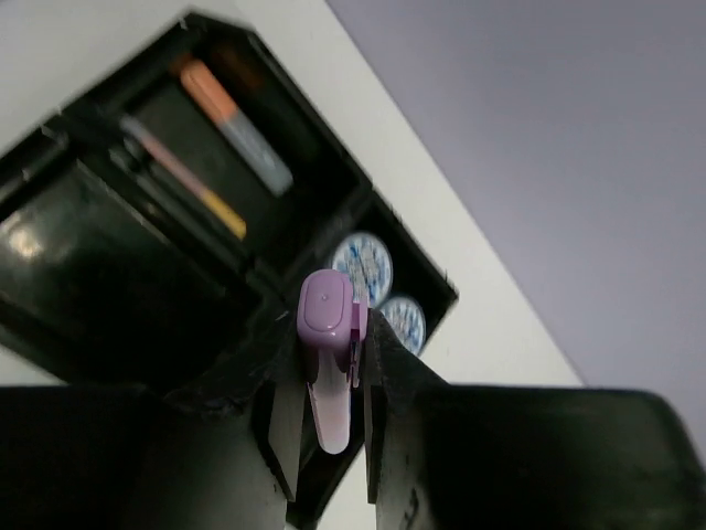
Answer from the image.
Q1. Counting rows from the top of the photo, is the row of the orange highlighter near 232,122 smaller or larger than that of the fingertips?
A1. The row number is smaller for the orange highlighter near 232,122.

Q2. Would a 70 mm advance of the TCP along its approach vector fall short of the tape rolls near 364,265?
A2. yes

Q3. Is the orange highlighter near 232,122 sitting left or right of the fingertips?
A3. Confirmed: left.

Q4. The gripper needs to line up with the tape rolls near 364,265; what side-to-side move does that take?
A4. Roughly 14 mm to the right for the tape rolls near 364,265.

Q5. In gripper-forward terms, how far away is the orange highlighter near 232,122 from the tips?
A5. 227 mm in the pointing direction.

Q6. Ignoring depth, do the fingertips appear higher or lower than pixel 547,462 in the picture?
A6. The fingertips are higher in the picture.

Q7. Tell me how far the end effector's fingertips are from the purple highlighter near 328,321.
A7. Distance is 33 mm.

